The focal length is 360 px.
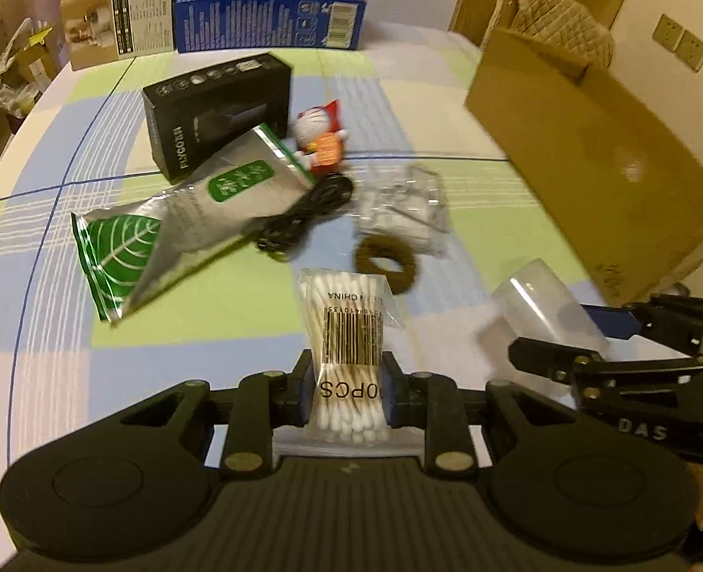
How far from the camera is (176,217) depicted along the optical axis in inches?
8.50

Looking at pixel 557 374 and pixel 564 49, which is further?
pixel 564 49

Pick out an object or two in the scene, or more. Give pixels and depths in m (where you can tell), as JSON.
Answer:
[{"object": "black cable", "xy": [306, 211]}, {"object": "clear plastic packet", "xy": [403, 207]}, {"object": "checked tablecloth", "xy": [214, 323], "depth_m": 0.222}, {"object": "brown ring", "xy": [386, 264]}, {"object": "silver-green pouch", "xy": [180, 222], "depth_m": 0.218}, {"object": "red-and-white toy", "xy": [323, 138], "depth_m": 0.288}]

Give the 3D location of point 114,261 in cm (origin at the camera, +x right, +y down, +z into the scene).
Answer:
(-15.8, -1.5, 20.3)

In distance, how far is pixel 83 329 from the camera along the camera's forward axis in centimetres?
19.8

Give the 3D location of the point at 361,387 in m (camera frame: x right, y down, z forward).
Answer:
(0.004, 0.041, 0.141)

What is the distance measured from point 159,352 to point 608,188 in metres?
0.381

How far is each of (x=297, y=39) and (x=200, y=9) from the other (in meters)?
0.156

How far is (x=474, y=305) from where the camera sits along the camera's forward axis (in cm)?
26.4

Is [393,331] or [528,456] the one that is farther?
[393,331]

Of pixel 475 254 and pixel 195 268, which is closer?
pixel 195 268

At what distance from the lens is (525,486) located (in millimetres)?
51

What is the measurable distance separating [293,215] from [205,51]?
381 mm

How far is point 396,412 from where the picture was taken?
101 mm

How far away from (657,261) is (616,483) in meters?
0.278

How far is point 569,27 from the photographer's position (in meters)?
0.584

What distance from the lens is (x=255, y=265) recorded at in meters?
0.251

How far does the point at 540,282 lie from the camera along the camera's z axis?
0.612 ft
